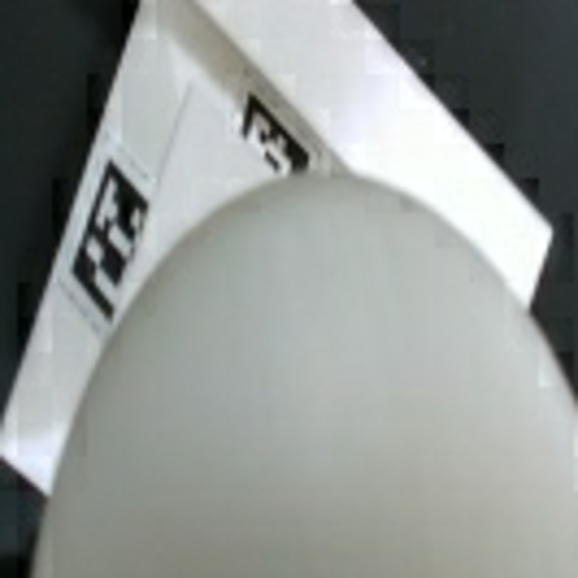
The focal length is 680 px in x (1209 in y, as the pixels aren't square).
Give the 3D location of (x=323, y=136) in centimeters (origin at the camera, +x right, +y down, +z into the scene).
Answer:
(0.9, -2.2, 17.5)

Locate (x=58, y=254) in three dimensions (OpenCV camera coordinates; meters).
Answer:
(-0.063, -0.005, 0.187)

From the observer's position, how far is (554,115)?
0.218 m

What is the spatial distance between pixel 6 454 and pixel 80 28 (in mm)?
70

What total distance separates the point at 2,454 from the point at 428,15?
14.3 centimetres

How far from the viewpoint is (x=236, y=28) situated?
0.167 meters

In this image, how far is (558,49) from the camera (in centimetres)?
21.5

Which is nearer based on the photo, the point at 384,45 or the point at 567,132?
the point at 384,45

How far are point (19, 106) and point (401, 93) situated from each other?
10.6 cm

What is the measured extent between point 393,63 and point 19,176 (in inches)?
4.15

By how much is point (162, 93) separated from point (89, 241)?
30 millimetres

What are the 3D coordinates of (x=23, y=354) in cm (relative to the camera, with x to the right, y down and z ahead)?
(-7.7, 1.1, 19.8)

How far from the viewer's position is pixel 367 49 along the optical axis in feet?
0.569

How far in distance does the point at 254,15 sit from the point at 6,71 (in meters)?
0.073

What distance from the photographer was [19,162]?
0.192 metres

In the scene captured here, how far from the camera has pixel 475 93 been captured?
21.2 centimetres

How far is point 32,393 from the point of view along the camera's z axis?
187 millimetres

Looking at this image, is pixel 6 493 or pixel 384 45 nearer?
pixel 384 45

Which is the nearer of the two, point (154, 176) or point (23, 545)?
point (154, 176)

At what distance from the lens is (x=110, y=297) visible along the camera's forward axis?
0.589ft

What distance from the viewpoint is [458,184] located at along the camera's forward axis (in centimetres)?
18.3
